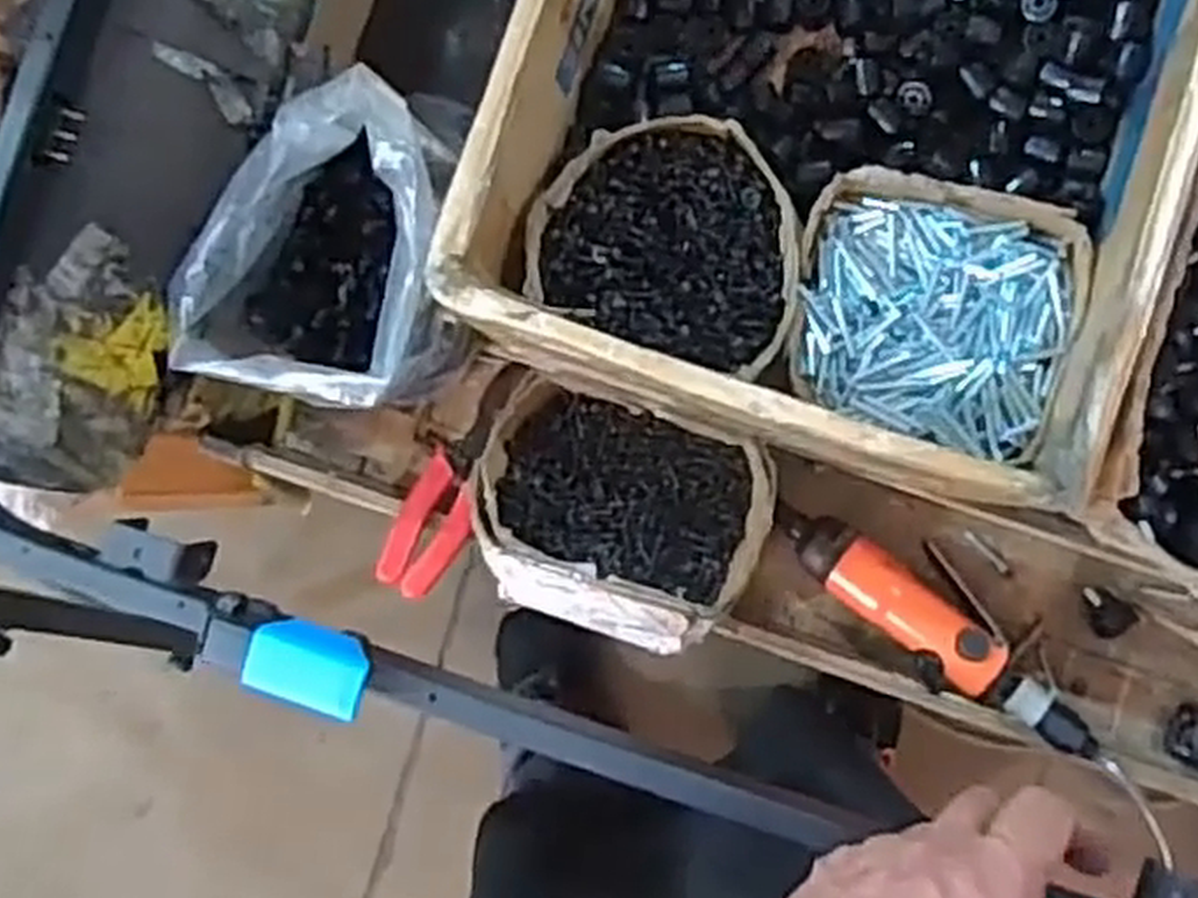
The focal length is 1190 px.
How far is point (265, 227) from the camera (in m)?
0.628
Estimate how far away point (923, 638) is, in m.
0.724
